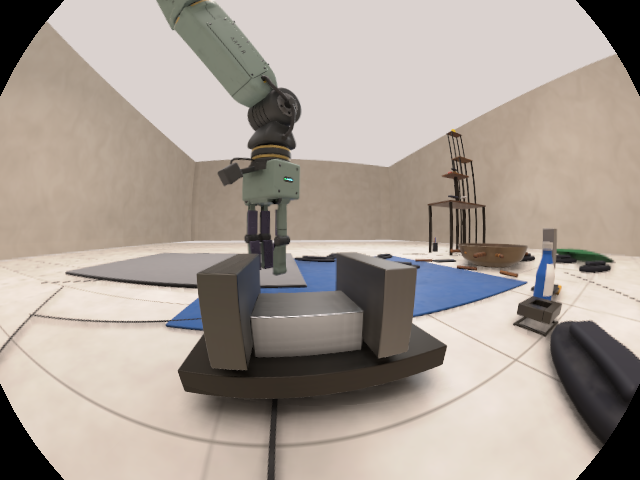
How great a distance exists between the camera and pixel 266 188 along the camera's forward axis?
27.8 cm

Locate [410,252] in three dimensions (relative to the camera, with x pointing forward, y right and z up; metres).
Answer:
(2.103, 0.961, -0.133)

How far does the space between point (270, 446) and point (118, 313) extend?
0.513 m

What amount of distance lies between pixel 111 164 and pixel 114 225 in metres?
0.988

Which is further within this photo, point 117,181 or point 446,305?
point 117,181

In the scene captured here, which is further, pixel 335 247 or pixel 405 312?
pixel 335 247

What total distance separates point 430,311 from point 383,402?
0.326 m

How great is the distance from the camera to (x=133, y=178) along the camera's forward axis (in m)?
2.678

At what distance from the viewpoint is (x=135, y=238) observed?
288.1 centimetres

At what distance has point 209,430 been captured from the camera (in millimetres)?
129

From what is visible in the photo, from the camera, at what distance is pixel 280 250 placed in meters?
0.299

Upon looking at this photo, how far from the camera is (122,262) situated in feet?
3.146

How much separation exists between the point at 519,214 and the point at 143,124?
6.833m

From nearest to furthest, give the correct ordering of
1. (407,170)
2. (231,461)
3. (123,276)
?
(231,461)
(123,276)
(407,170)

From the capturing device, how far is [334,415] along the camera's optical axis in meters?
0.174

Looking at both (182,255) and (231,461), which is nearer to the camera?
(231,461)

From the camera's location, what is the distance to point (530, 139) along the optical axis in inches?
71.59

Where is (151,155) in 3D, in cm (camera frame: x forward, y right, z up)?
(315.5, -349.6, 175.3)

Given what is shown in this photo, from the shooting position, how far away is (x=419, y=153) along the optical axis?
16.194ft

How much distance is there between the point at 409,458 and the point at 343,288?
0.236m

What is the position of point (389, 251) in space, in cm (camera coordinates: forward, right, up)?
(226.4, 77.3, -12.8)

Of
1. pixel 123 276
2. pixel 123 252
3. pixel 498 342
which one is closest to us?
pixel 498 342

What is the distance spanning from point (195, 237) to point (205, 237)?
13.59 inches
